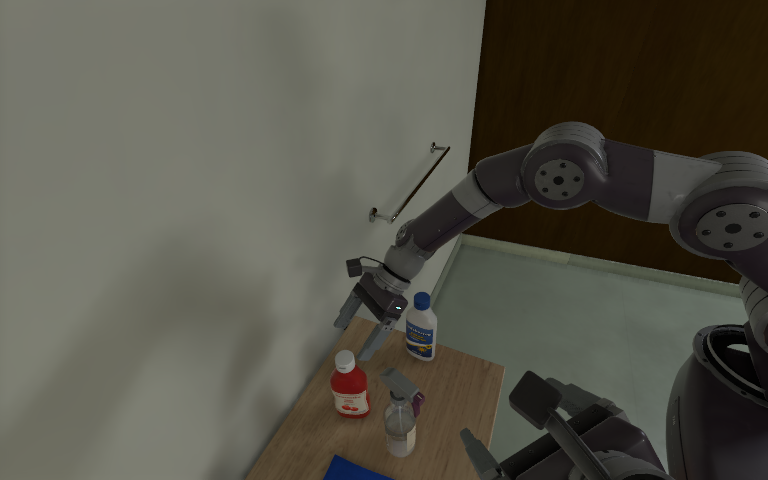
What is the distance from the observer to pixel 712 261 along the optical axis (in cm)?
203.8

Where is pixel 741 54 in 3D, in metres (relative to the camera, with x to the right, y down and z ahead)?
(1.584, -0.822, 1.506)

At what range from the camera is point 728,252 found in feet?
1.138

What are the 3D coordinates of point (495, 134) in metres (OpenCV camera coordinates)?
(0.688, -0.651, 2.098)

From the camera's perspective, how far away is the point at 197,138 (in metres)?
0.461

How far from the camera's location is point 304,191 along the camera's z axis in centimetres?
70.3

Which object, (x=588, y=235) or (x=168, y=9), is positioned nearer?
(x=168, y=9)

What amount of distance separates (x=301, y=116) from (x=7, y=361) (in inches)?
20.31

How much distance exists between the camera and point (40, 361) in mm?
355

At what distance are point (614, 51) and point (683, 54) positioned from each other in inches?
11.11

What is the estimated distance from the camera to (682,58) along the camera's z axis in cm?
158.5

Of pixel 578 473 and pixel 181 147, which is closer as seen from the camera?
pixel 578 473

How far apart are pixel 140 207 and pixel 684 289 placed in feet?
9.333

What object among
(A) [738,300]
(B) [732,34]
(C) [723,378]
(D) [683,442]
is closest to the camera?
(D) [683,442]

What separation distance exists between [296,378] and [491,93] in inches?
72.87

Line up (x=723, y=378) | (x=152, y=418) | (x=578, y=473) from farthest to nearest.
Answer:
1. (x=152, y=418)
2. (x=723, y=378)
3. (x=578, y=473)

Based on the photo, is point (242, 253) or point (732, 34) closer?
point (242, 253)

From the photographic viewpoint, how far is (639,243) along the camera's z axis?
2.141m

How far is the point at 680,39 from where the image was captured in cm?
155.2

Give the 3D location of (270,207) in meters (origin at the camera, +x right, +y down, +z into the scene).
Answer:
(-0.207, -0.059, 0.621)

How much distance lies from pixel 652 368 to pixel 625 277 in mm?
713

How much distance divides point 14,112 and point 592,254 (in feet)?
8.724

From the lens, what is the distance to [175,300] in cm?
48.5
